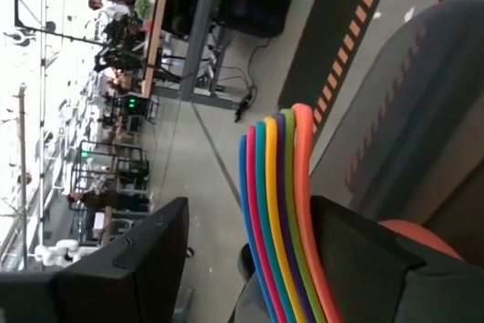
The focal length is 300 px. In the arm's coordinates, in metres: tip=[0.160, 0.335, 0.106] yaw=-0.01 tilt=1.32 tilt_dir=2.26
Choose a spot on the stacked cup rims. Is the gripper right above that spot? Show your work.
Stacked cup rims: at (278, 214)
Going straight down, the gripper lands at: (438, 237)
Gap right in the image ≈ 0.016 m, ignoring height (the point only appears left of the landing spot because of the viewpoint)
Gap up in the image ≈ -0.005 m, ignoring height (the point only appears above the landing spot because of the viewpoint)
Image right, in the arm's axes = (cos(yaw), sin(yaw)) = (cos(-0.01), sin(-0.01)) = (1.000, -0.010)
Image up, in the arm's axes = (-sin(yaw), cos(yaw)) = (0.010, 1.000)
Move = gap right × image right + gap up × image up = 0.016 × (1.000, -0.010) + (-0.005) × (0.010, 1.000) = (0.016, -0.005) m
Goal = tip + move = (0.160, 0.335) + (0.016, -0.005) = (0.176, 0.330) m
Length of the move = √(0.016² + (-0.005)²) = 0.017 m
Lined up (within 0.02 m)? 0.017 < 0.02, so yes
